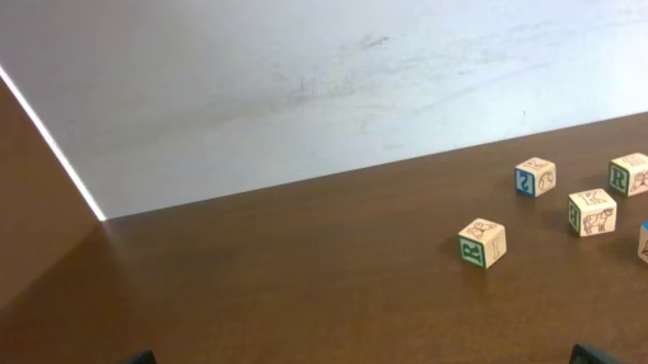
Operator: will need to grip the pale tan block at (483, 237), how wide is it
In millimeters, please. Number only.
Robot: 39
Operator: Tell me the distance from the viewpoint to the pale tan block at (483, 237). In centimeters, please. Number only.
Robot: 36
